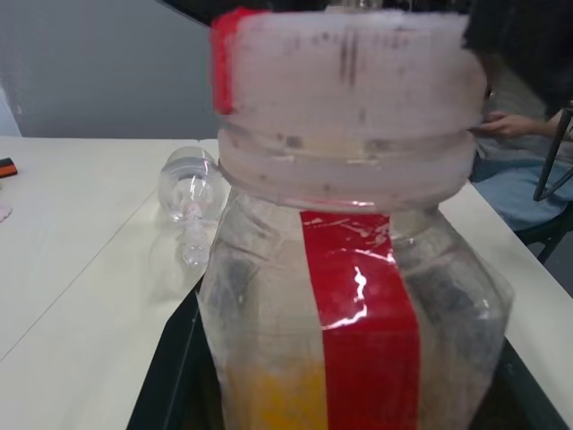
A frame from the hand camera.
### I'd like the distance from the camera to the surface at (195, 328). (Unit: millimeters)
64 mm

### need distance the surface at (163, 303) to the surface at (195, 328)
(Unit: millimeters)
235 mm

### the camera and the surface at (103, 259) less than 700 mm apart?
Yes

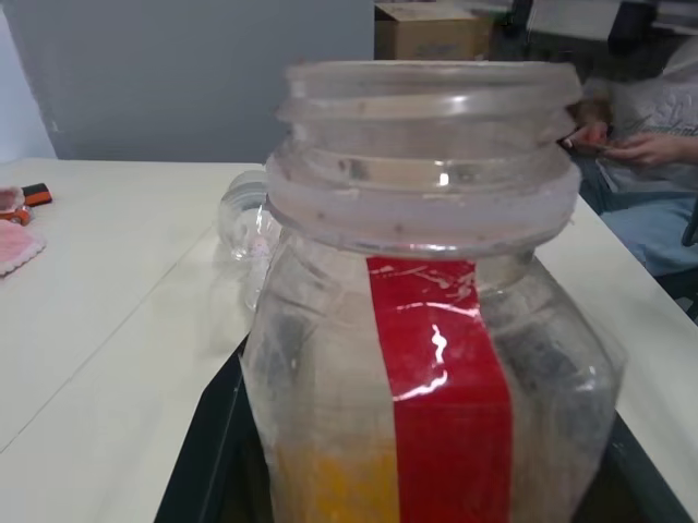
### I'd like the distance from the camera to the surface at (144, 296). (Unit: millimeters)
342 mm

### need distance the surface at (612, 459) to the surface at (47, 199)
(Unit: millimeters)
603 mm

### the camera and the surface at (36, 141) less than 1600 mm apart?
Yes

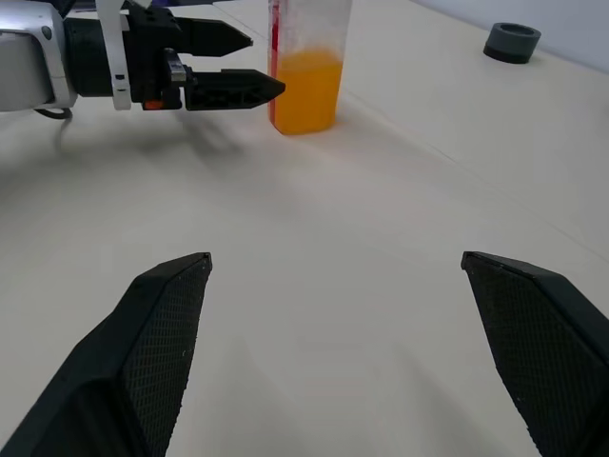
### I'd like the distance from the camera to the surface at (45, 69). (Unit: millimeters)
235 mm

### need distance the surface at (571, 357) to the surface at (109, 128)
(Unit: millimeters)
338 mm

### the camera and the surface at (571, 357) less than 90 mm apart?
Yes

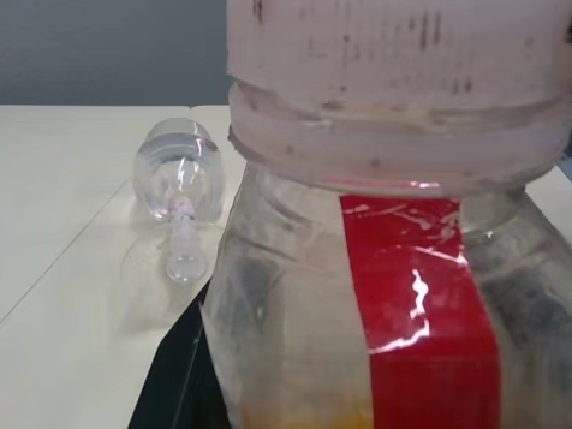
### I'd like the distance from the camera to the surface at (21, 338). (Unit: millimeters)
288 mm

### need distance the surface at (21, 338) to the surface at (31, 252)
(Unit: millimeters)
91 mm

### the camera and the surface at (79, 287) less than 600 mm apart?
Yes

